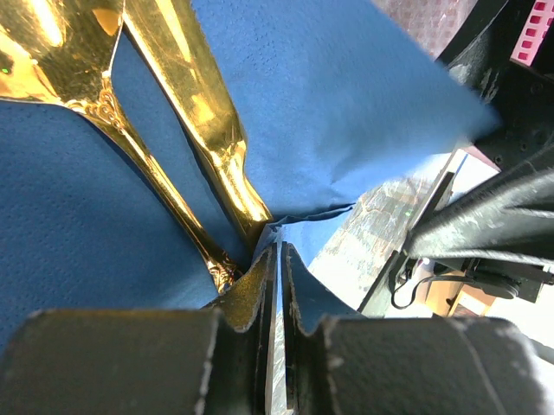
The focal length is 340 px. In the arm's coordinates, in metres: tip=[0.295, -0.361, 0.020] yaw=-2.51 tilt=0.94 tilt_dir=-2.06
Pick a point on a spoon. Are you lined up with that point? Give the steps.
Spoon: pixel (58, 43)
Going straight down, the gripper lands at: (258, 242)
Offset right in the picture ~ -0.062 m
Offset up in the picture ~ 0.086 m
Picture right, in the arm's axes = (cos(yaw), sin(yaw)) = (cos(-2.51), sin(-2.51)) = (-0.807, -0.590)
Picture up, in the arm's axes = (-sin(yaw), cos(yaw)) = (0.590, -0.807)
Move = offset right * picture right + offset up * picture up = -0.062 * (-0.807, -0.590) + 0.086 * (0.590, -0.807) = (0.101, -0.033) m
New position = tip + move = (0.295, -0.361) + (0.101, -0.033) = (0.396, -0.394) m
Distance to move = sqrt(0.101**2 + (-0.033)**2) = 0.106 m
Lined up (within 0.02 m)? 0.106 >= 0.02, so no
